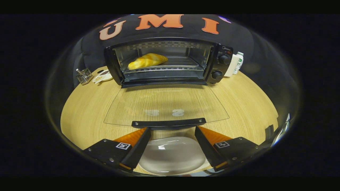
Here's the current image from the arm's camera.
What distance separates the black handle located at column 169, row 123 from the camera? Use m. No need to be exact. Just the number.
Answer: 0.17
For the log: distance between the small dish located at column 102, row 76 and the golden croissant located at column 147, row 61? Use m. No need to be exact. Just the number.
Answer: 0.37
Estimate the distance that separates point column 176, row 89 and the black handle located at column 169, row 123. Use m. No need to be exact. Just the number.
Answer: 0.16
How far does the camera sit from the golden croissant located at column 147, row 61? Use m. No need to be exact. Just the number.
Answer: 0.24
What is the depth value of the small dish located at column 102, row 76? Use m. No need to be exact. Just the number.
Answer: 0.38
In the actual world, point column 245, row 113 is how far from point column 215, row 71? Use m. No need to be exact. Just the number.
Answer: 0.20
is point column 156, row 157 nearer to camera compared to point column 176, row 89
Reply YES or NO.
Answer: YES.
